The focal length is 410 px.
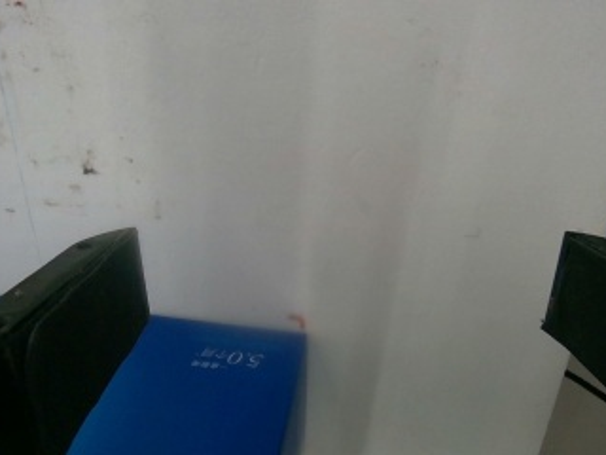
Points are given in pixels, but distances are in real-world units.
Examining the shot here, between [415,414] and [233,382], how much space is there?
11.6 cm

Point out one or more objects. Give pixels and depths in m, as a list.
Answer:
- white sheet [283, 143]: 0.195 m
- box [207, 378]: 0.193 m

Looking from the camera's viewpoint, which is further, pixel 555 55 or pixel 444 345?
pixel 444 345

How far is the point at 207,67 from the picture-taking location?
188mm

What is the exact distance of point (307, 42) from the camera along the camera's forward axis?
179mm

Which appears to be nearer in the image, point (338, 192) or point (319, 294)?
point (338, 192)

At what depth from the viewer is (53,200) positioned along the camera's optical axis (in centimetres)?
22.2

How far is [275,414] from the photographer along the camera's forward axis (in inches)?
6.86

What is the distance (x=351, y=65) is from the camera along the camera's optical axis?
0.590 ft

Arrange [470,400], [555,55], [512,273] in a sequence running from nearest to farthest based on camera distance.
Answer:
[555,55]
[512,273]
[470,400]

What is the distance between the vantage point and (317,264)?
0.706ft

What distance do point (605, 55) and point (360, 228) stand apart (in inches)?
4.91

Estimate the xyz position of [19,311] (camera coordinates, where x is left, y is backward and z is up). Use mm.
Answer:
(41, -59, -12)

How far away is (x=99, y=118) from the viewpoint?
20.3 cm

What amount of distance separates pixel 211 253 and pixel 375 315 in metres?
0.095

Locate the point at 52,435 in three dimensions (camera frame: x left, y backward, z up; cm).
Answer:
(3.8, -6.2, -3.1)

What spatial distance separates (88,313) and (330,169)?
0.142m

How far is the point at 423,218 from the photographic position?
0.655 feet
